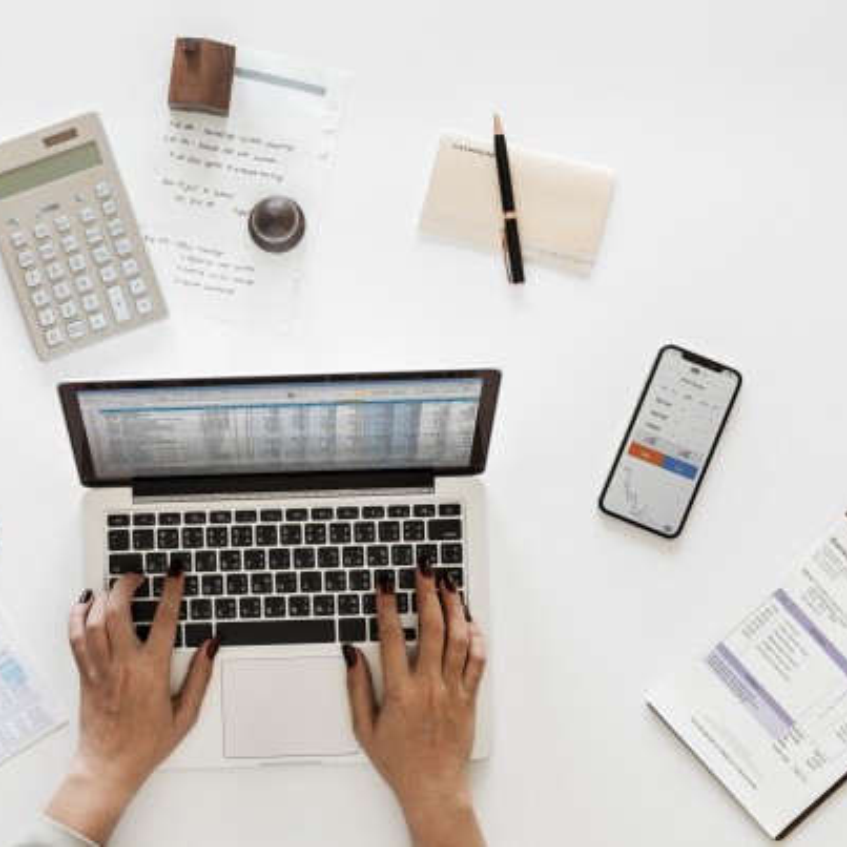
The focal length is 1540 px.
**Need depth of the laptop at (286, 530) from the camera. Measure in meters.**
1.185

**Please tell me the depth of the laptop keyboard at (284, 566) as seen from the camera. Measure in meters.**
1.186

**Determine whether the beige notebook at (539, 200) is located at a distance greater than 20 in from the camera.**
yes

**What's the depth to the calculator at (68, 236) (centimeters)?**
119.0

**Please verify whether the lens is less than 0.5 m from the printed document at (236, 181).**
no

